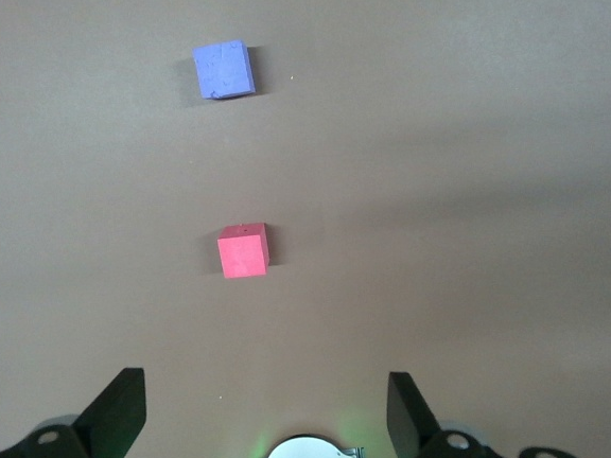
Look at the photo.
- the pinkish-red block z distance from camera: 56.5 cm.
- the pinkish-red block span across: 6.4 cm.
